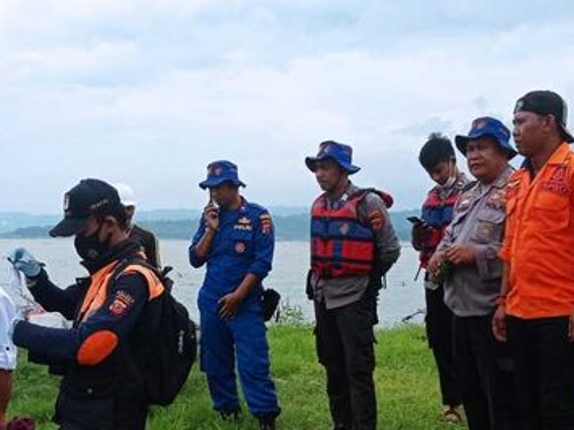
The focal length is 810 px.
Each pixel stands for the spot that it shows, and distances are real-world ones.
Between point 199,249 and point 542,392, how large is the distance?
270cm

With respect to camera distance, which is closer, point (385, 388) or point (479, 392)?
point (479, 392)

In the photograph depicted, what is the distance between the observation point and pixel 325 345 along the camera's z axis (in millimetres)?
5586

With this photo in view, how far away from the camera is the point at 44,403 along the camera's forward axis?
21.9 feet

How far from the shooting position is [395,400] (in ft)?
22.8

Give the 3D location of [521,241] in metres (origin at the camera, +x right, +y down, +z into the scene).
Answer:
(1.09, 0.13, 4.00)

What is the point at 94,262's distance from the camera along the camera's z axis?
3.04 metres

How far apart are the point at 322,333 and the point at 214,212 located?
114cm

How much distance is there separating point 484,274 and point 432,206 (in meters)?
1.56

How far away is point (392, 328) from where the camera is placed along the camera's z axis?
11.9 metres

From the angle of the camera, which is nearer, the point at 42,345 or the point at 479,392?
the point at 42,345

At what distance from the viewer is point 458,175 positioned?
6.16 metres

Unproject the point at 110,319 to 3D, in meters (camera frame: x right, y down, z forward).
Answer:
(-0.61, 0.36, 2.77)

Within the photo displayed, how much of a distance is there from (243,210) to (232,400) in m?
1.42

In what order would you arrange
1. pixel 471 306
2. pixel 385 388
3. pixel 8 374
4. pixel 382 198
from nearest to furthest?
pixel 8 374
pixel 471 306
pixel 382 198
pixel 385 388

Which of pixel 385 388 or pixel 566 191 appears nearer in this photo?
pixel 566 191

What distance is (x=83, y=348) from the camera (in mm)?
2733

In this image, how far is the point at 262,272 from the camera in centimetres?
555

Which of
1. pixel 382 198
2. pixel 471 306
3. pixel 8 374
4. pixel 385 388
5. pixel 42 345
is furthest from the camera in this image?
pixel 385 388

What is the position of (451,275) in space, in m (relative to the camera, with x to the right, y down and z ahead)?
(0.93, 0.35, 4.77)

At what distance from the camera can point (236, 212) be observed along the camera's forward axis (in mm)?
5721

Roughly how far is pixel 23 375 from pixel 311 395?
2.84m

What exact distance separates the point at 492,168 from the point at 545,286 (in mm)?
1008
